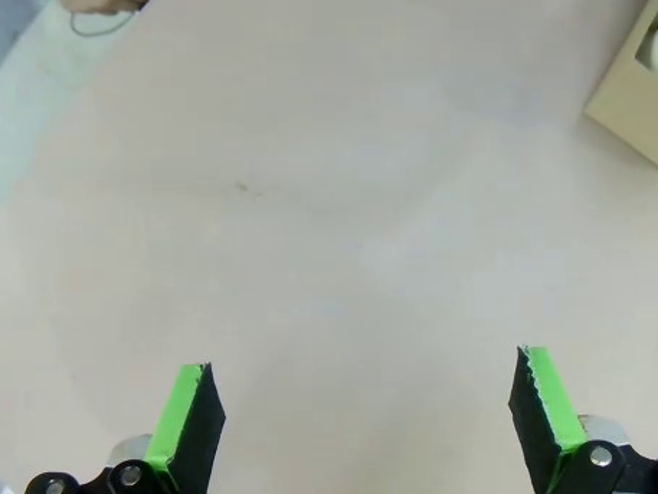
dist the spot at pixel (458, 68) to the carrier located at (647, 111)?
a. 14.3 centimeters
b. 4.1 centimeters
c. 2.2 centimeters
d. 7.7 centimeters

a

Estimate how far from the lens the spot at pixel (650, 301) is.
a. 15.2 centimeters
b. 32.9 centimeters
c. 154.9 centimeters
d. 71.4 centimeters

b

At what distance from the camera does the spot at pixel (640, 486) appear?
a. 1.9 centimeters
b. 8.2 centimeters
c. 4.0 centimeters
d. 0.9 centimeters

b

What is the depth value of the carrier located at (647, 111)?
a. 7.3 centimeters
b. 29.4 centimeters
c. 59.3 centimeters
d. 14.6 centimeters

b

